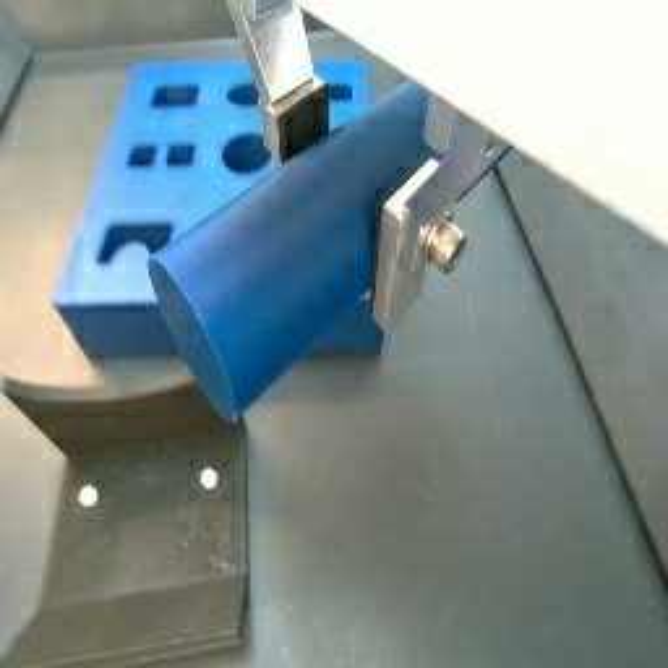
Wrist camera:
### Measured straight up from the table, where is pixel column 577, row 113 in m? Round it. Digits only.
0.23

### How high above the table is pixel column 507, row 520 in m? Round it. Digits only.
0.00

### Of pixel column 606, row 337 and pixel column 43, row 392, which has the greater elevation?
pixel column 43, row 392

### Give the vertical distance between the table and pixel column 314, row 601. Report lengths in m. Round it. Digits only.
0.00

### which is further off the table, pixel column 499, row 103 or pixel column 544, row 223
pixel column 499, row 103

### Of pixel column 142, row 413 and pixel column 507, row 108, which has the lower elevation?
pixel column 142, row 413

